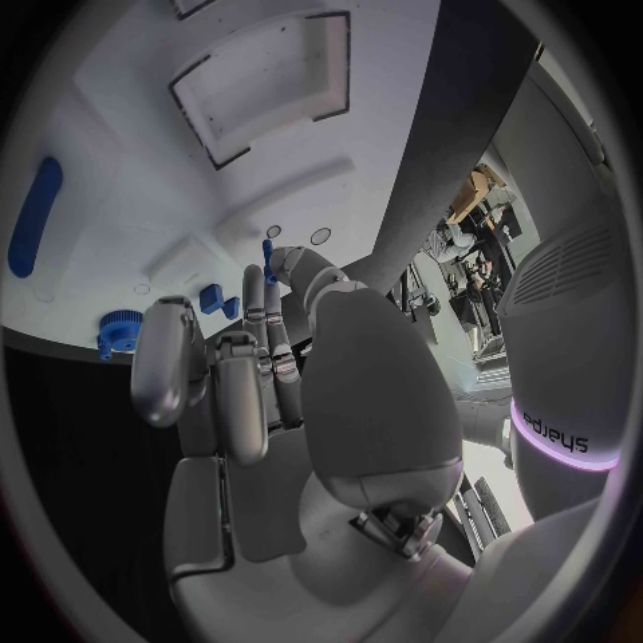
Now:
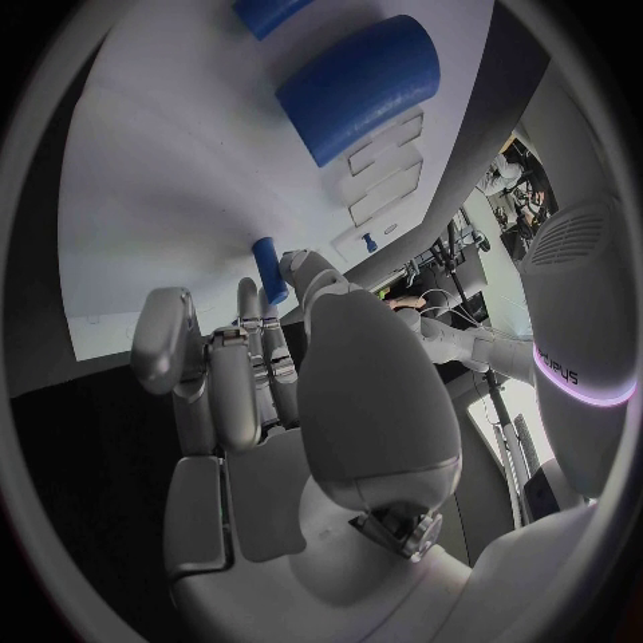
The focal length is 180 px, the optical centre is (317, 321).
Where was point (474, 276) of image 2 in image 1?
[425, 337]
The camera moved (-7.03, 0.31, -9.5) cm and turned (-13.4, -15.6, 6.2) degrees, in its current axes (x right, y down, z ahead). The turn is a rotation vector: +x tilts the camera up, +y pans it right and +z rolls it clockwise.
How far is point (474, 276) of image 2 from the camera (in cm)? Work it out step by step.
In image 1: (425, 337)
Lens distortion: too large to triangulate
Depth by eye ~ 125.6 cm
